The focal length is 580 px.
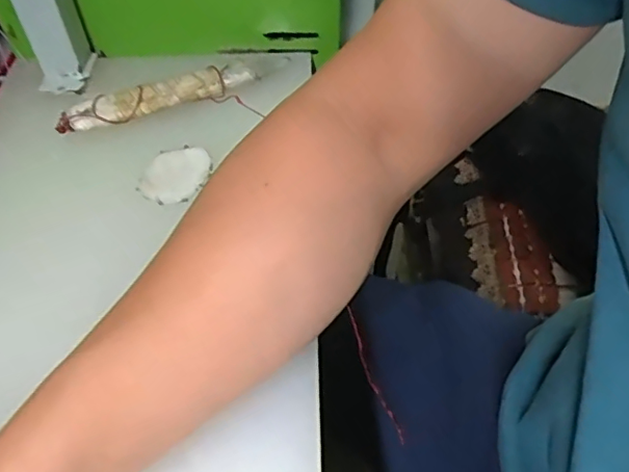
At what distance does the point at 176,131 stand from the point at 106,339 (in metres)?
0.203

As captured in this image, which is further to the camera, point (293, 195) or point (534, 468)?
point (534, 468)

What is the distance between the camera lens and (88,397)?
0.225 m

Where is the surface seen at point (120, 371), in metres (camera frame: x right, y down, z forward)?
(-0.077, 0.054, 0.231)

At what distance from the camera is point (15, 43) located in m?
0.450

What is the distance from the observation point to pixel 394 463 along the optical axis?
18.81 inches

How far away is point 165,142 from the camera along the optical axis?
0.394m

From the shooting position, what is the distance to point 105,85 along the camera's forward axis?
450 mm

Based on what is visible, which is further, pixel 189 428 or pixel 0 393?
pixel 0 393

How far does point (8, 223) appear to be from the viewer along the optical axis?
0.393 meters

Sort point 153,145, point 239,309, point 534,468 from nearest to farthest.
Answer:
point 239,309
point 534,468
point 153,145

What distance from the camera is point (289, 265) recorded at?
0.262m

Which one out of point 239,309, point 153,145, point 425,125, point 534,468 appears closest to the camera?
point 239,309

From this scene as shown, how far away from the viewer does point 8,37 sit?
44.5 centimetres

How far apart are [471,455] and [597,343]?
191 millimetres

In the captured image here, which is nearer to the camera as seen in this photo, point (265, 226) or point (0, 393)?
point (265, 226)

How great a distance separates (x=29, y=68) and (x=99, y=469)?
0.342 metres

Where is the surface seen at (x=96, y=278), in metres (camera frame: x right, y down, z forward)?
(-0.153, 0.030, 0.407)

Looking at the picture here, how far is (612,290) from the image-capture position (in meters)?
0.286

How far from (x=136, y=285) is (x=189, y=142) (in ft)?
0.509

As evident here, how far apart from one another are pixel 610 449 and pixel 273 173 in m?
0.208

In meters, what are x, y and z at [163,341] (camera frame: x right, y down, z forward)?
(-0.062, 0.043, 0.239)

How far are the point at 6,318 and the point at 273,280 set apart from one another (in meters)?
0.244
